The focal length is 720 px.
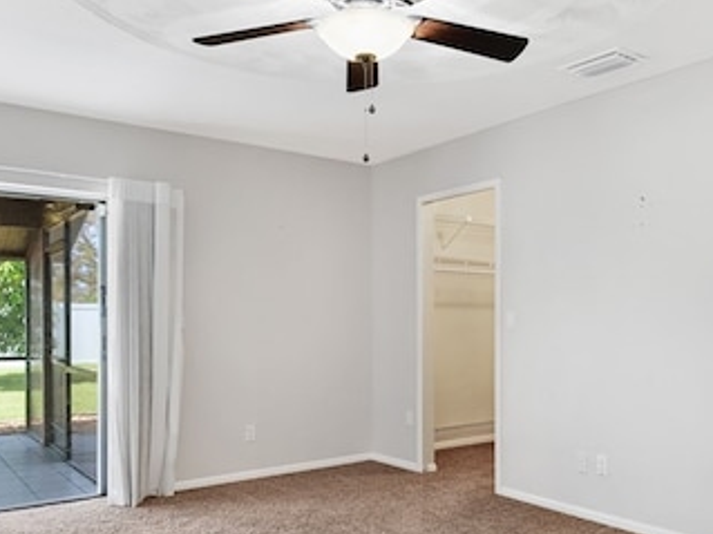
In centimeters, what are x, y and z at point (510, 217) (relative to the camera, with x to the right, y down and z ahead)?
(103, -32, 475)

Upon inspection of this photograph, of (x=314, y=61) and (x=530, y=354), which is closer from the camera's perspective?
(x=314, y=61)

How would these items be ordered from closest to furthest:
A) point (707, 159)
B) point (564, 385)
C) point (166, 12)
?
point (166, 12)
point (707, 159)
point (564, 385)

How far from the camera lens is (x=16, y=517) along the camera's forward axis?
14.1ft

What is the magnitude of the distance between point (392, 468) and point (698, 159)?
3.19m

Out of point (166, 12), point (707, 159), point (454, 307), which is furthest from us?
point (454, 307)

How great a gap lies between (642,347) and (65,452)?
473 cm

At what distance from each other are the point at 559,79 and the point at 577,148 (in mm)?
513

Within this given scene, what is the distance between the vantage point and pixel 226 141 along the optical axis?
535 cm

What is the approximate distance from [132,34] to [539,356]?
293 centimetres

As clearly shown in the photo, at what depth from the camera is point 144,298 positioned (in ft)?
15.6

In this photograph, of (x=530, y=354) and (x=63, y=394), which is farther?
(x=63, y=394)

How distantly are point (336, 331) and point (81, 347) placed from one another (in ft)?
6.47

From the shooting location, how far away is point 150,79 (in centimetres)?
399

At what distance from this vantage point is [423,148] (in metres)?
5.52

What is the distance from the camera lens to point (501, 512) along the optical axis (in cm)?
424

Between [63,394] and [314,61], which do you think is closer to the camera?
[314,61]

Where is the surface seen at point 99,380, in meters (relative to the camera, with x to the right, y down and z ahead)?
(-1.75, 0.79, 4.90)

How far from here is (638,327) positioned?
3902 millimetres

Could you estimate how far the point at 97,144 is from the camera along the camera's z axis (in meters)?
4.81

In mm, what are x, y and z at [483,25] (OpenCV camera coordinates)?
(555, -1029, 3158)

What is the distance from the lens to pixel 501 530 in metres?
3.87

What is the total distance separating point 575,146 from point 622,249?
72 cm
